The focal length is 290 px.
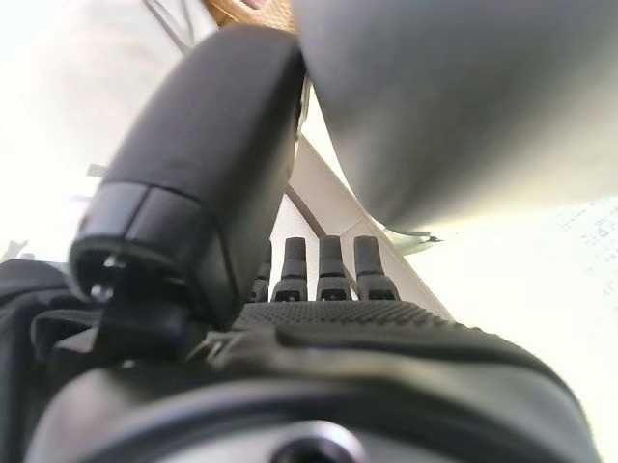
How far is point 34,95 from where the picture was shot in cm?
40.2

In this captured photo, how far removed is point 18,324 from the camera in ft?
0.67

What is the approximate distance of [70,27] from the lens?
1.472ft

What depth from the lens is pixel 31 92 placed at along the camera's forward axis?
1.325 ft

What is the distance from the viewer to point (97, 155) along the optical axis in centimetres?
36.9

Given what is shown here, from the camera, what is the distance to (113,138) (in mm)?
383

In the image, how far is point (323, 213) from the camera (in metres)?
0.48

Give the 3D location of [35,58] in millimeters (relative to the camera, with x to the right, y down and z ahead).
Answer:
(-364, -249, 419)

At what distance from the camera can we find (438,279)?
1.836 ft

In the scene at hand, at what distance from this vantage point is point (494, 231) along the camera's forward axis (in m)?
0.52
